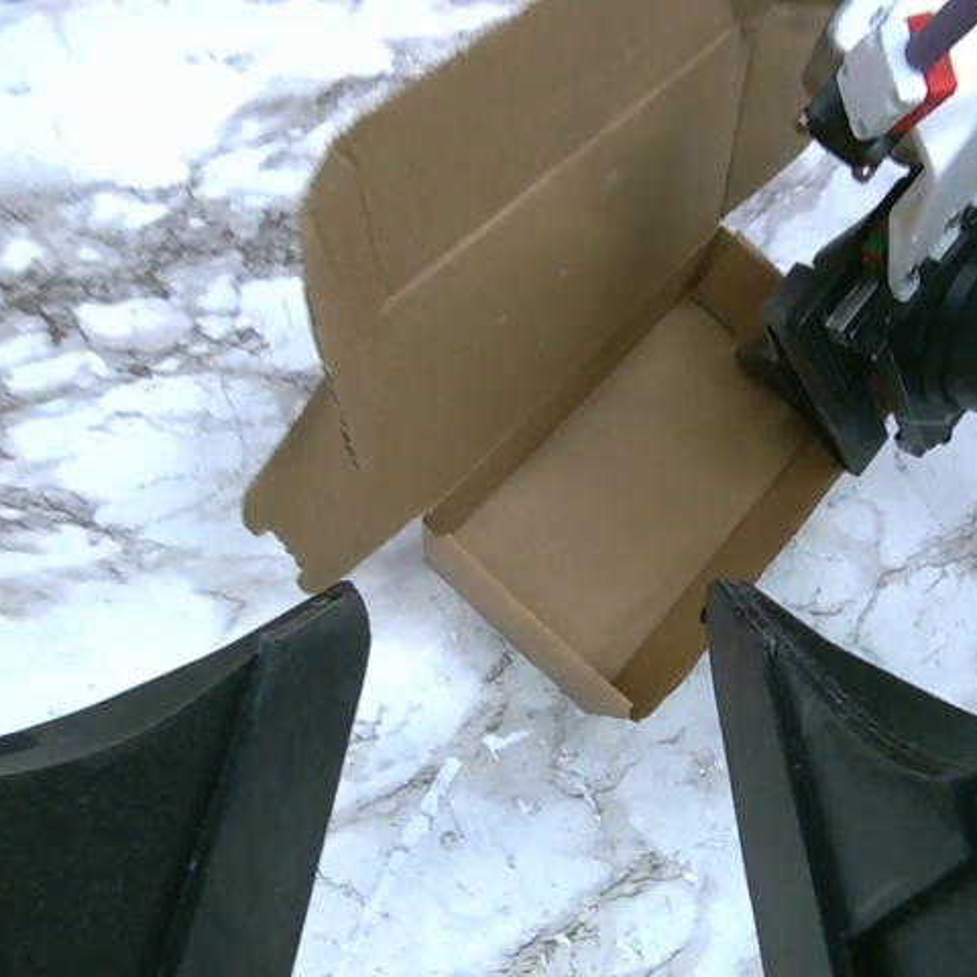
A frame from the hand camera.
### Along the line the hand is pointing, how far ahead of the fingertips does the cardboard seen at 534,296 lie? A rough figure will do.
about 12 cm

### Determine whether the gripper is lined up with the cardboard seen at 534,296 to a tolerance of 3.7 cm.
yes

